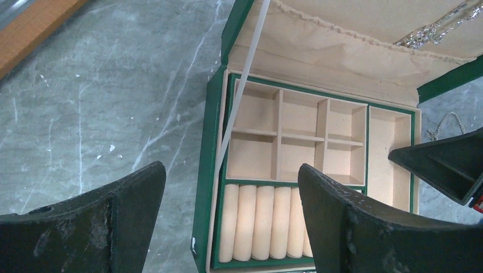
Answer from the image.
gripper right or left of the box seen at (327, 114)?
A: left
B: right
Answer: A
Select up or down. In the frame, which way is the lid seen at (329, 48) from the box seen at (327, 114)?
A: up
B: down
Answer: A
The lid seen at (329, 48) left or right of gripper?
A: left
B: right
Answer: B
